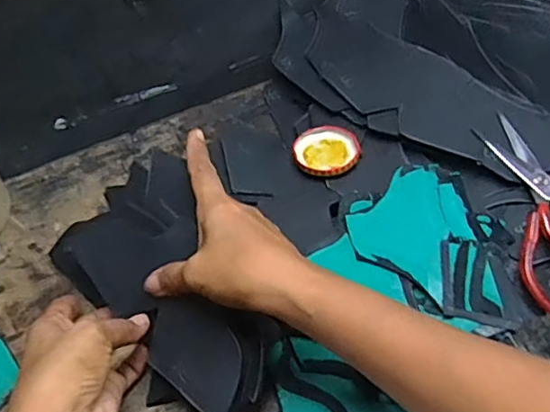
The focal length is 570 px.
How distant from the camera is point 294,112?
60.2 cm

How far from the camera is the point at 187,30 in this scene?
60.9 cm

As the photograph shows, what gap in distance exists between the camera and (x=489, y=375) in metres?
0.280

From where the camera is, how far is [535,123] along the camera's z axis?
49.9cm

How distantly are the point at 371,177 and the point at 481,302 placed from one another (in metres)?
0.149

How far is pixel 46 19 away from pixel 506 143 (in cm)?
43.2

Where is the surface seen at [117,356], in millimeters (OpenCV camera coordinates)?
(-118, 117, 445)

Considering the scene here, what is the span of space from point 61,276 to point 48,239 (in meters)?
0.047

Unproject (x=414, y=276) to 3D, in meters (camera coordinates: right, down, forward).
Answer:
(0.108, 0.055, 0.429)

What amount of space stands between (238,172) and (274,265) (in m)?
0.202

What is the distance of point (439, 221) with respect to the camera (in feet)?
1.503

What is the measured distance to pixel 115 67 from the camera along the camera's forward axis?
61.0 centimetres

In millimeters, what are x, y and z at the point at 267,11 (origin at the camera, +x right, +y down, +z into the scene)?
(-5, -212, 634)

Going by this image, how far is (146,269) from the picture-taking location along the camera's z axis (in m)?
0.414

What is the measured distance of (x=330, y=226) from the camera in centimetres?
47.6

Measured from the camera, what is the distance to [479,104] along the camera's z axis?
0.513 m
